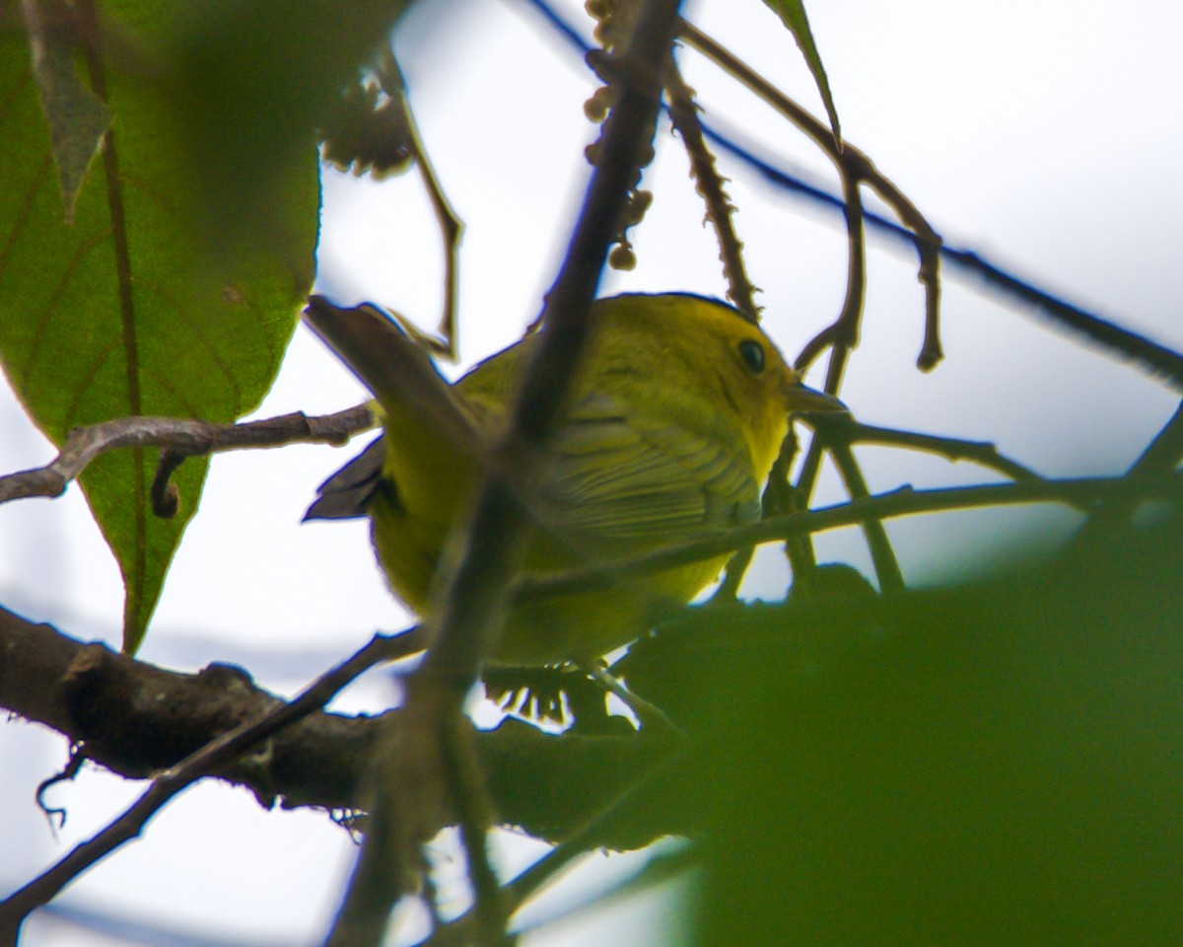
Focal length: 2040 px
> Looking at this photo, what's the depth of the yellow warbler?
about 37.0 centimetres
